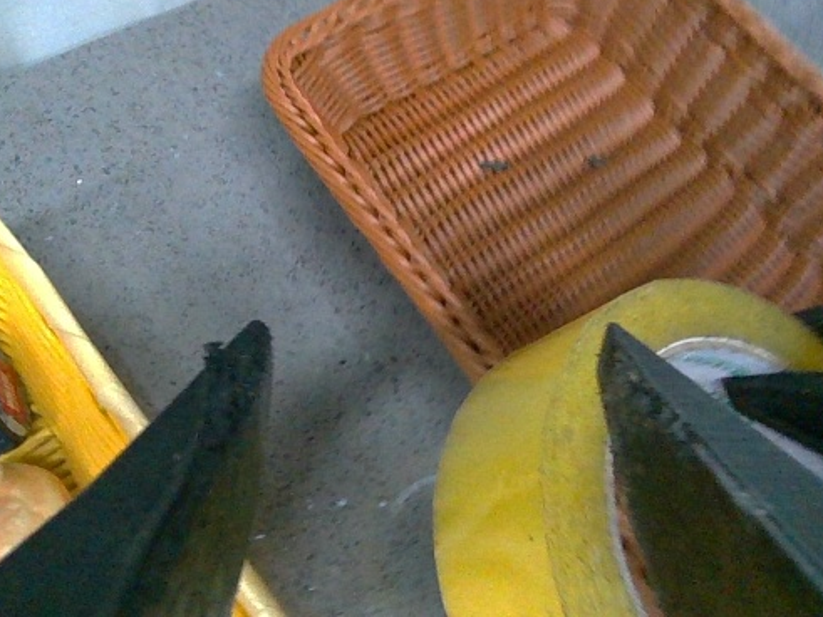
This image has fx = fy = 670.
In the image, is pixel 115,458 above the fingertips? no
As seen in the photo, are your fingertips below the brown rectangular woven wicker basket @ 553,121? yes
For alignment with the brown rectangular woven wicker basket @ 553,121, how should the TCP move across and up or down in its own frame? right by 3.8 in and down by 2.7 in
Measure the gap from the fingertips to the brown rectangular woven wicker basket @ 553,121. 11.7 in
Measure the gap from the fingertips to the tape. 2.0 in
